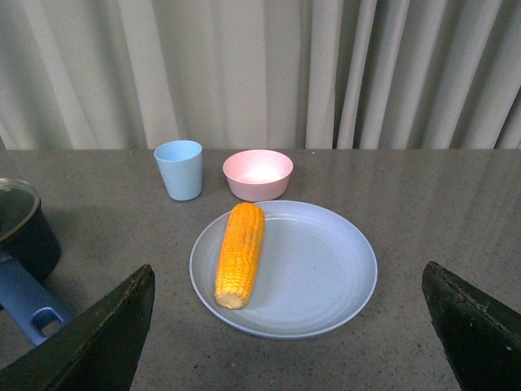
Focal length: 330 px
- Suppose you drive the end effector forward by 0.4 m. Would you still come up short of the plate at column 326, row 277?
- No.
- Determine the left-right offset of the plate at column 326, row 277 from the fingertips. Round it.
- 0.07 m to the right.
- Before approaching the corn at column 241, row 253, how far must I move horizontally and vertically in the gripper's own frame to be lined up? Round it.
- 0.03 m to the left, 0.17 m down.
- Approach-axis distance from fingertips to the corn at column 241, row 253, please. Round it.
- 0.22 m.
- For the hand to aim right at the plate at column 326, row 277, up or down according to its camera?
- Down.
